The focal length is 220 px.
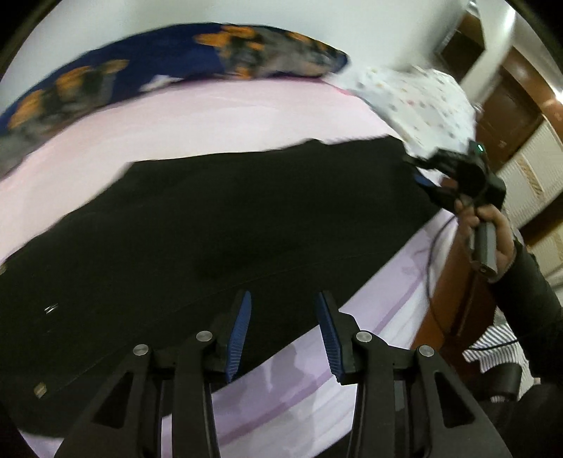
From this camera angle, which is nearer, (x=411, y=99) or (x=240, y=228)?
(x=240, y=228)

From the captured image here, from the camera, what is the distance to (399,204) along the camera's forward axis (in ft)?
0.926

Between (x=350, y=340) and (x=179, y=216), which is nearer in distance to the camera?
(x=350, y=340)

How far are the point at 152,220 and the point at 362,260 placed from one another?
20.5cm

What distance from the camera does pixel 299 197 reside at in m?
0.228

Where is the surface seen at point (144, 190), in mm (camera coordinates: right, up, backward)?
(-127, 44, -167)

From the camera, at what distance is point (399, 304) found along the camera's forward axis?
0.688ft

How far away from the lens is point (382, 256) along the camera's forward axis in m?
0.227

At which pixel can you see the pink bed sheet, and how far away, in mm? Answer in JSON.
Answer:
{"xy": [211, 120], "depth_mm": 263}

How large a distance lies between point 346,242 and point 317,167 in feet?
0.344

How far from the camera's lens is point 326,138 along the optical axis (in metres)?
0.324

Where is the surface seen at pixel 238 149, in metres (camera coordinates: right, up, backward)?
(-0.054, 0.108, -0.246)

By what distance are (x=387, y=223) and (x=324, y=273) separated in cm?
12.3

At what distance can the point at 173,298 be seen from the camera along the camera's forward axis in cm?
14.1

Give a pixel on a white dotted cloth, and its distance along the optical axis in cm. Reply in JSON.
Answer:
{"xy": [415, 99], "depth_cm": 68.6}

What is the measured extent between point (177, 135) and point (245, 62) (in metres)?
0.257

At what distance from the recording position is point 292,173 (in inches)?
9.49

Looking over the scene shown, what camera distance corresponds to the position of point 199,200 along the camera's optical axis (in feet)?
0.609
